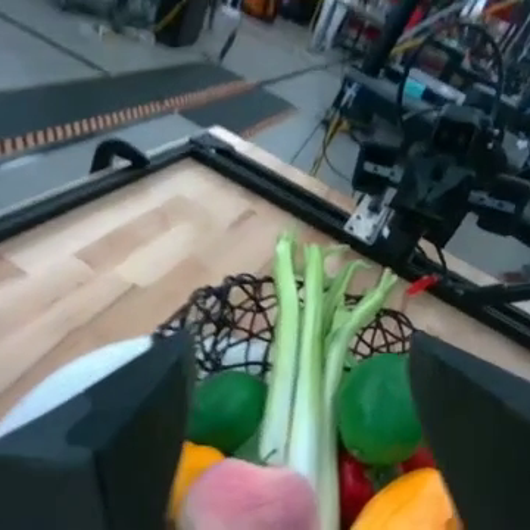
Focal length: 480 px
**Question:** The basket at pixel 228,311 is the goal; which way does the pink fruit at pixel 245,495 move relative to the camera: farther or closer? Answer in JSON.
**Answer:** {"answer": "farther"}

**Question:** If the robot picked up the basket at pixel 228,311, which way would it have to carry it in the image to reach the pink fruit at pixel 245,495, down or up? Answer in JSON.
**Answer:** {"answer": "down"}

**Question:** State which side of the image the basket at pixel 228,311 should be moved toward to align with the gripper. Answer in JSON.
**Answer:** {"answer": "right"}

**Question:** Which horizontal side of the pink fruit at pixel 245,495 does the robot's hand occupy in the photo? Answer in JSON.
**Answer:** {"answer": "right"}

